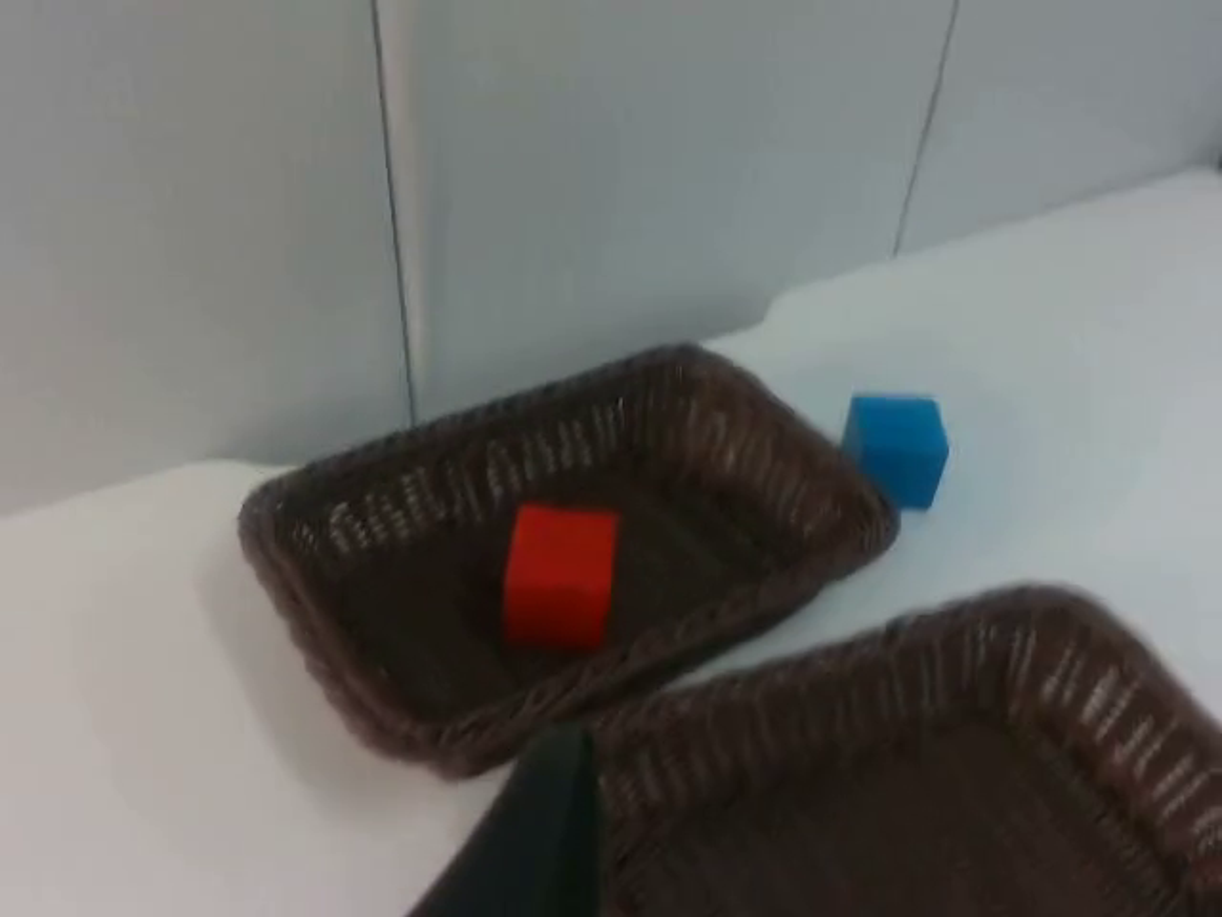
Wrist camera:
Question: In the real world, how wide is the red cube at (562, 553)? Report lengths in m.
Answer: Just about 0.048 m.

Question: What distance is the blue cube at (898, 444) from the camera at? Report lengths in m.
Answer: Looks like 0.655 m.

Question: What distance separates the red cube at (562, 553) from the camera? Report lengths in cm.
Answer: 54.8 cm or so.

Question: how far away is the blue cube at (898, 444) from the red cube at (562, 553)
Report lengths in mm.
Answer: About 218 mm, straight-line.

